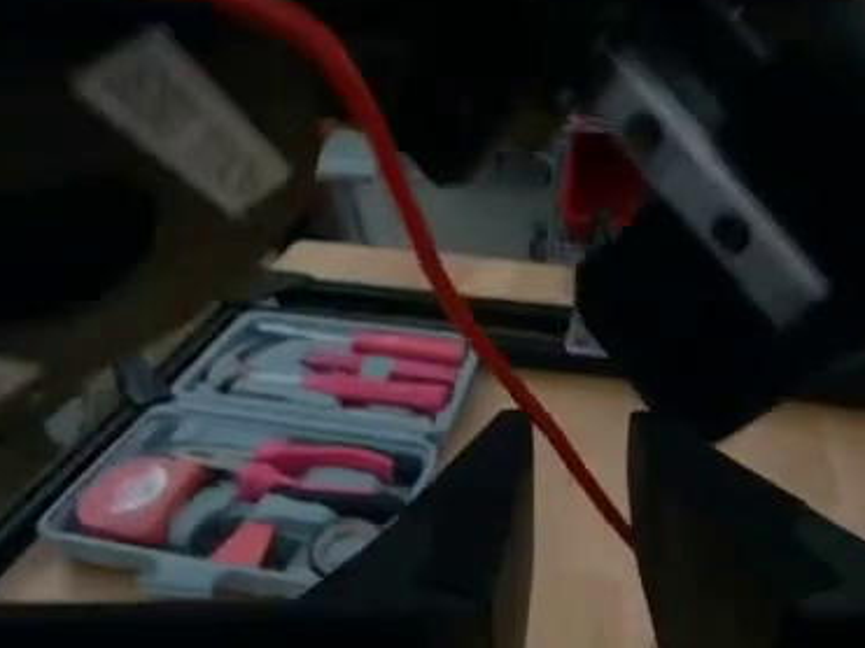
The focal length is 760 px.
**Would you say the grey tool tray at (208,572) is less than 0.2 m from the gripper's fingertips?**
No

